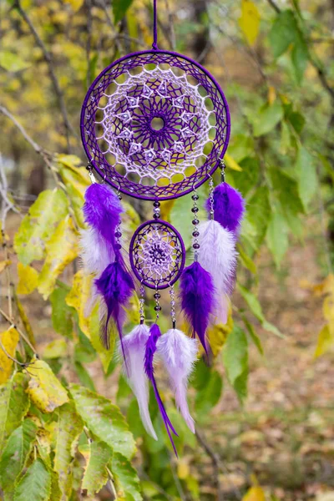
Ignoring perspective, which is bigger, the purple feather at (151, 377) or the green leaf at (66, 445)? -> The purple feather.
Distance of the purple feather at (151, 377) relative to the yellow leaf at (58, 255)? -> 7.3 in.
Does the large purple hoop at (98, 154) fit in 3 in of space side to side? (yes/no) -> No.
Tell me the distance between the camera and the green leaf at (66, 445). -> 32.7 in.
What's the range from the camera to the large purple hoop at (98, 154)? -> 32.4 in.
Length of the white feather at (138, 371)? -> 4.7 in.
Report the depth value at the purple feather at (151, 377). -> 31.8 in.
